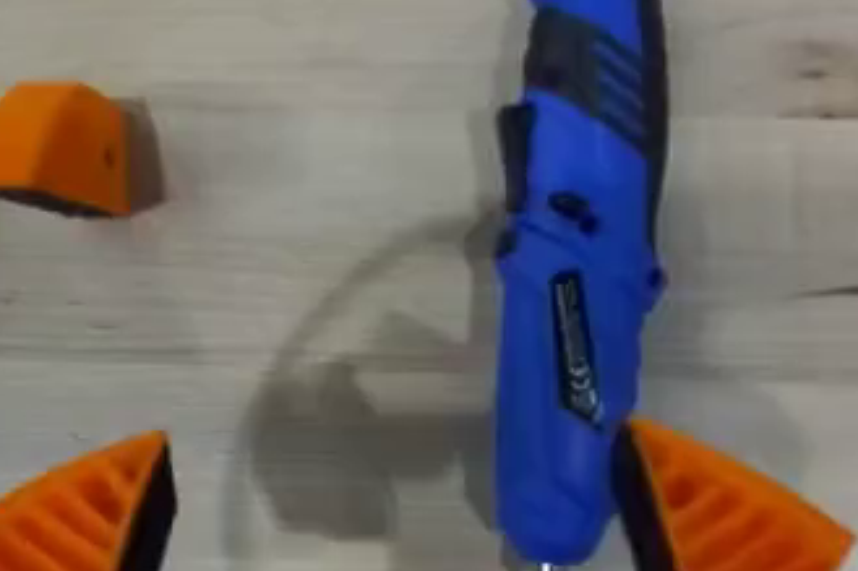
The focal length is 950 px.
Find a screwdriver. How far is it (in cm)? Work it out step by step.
Position in the image: (575, 262)
Endpoints: (498, 277), (660, 280)
Span in the image = sqrt((660 - 498)^2 + (280 - 277)^2) = 162 px
Real span: about 5.3 cm
Depth = focal length * real span / span in the image = 950 * 5.3 / 162 = 31.1 cm
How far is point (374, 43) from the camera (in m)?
0.34
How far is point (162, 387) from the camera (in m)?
0.35
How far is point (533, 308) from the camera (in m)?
0.30
